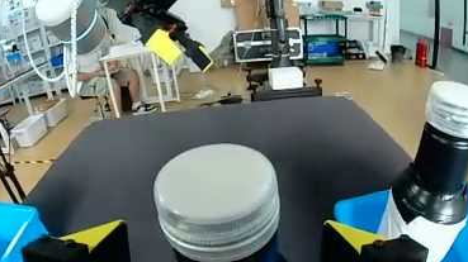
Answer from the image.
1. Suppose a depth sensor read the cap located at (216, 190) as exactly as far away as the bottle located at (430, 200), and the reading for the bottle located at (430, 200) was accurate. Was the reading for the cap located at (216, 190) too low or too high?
too high
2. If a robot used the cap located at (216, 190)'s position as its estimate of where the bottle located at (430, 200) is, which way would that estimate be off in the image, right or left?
left
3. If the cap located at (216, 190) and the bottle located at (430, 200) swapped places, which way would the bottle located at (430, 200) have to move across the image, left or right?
left
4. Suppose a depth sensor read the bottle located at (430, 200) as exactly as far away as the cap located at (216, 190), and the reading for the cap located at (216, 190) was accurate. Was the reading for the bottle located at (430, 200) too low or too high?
too low
